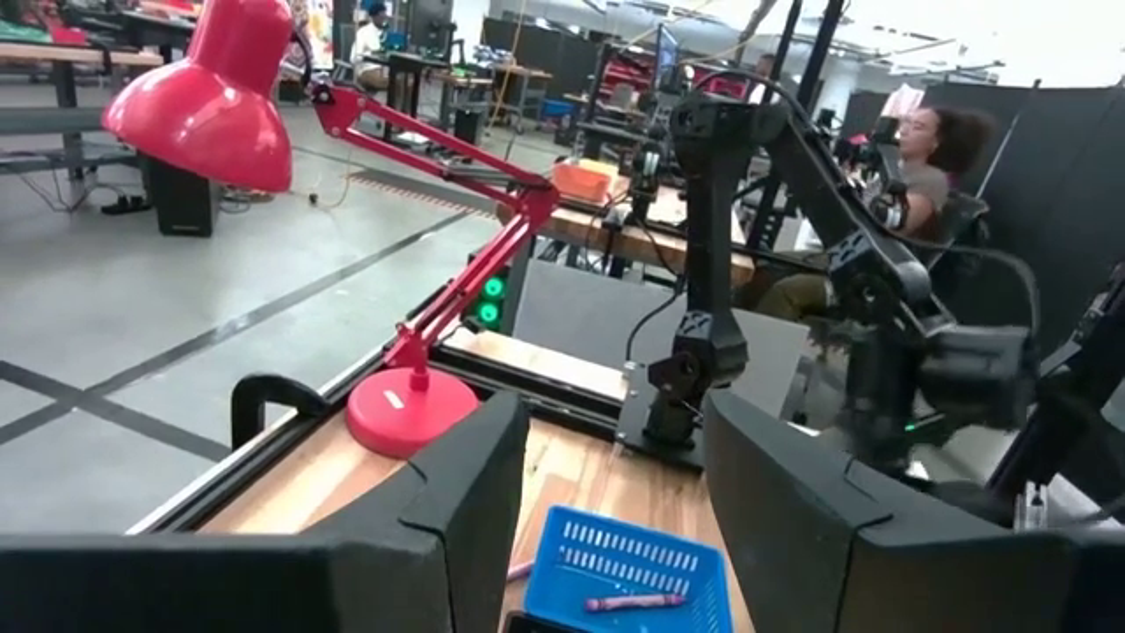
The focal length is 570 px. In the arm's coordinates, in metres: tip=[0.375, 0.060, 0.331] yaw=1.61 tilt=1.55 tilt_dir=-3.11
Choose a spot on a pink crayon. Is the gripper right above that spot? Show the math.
Pink crayon: pixel (658, 600)
Spot straight below the gripper: below the picture
Error right in the picture ≈ 0.134 m
Error up in the picture ≈ 0.270 m
Picture right, in the arm's axes = (cos(yaw), sin(yaw)) = (cos(1.61), sin(1.61)) = (-0.039, 0.999)
Picture up, in the arm's axes = (-sin(yaw), cos(yaw)) = (-0.999, -0.039)
Move = error right × picture right + error up × picture up = 0.134 × (-0.039, 0.999) + 0.270 × (-0.999, -0.039) = (-0.275, 0.123) m
New position = tip + move = (0.375, 0.060) + (-0.275, 0.123) = (0.100, 0.183) m
Length of the move = √((-0.275)² + 0.123²) = 0.301 m
Lined up (within 0.02 m)? 0.301 ≥ 0.02, so no
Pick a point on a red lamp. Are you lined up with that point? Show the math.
Red lamp: pixel (194, 113)
Spot straight below the gripper: below the picture
Error right in the picture ≈ -0.267 m
Error up in the picture ≈ 0.310 m
Picture right, in the arm's axes = (cos(yaw), sin(yaw)) = (cos(1.61), sin(1.61)) = (-0.039, 0.999)
Picture up, in the arm's axes = (-sin(yaw), cos(yaw)) = (-0.999, -0.039)
Move = error right × picture right + error up × picture up = -0.267 × (-0.039, 0.999) + 0.310 × (-0.999, -0.039) = (-0.299, -0.279) m
New position = tip + move = (0.375, 0.060) + (-0.299, -0.279) = (0.076, -0.219) m
Length of the move = √((-0.299)² + (-0.279)²) = 0.409 m
Lined up (within 0.02 m)? 0.409 ≥ 0.02, so no
